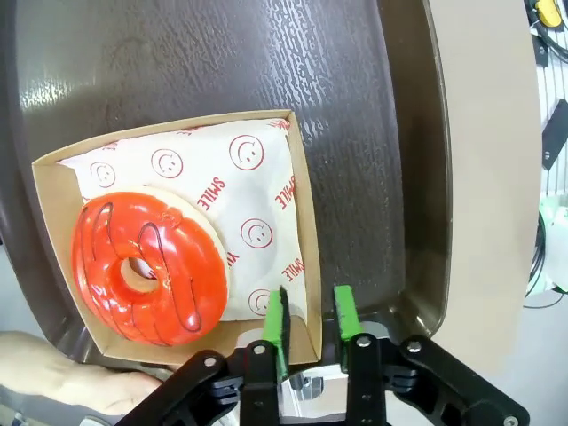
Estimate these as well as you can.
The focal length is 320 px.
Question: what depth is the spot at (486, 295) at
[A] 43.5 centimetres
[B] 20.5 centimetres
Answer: A

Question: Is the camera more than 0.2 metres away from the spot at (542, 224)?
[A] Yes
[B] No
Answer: A

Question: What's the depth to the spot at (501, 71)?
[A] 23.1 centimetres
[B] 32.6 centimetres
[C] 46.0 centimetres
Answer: B

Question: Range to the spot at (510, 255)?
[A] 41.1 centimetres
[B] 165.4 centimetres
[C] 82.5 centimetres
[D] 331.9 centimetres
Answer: A

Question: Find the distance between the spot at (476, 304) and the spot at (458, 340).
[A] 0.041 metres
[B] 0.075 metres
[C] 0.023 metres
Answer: B

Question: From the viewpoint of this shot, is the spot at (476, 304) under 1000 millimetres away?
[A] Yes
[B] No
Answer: A

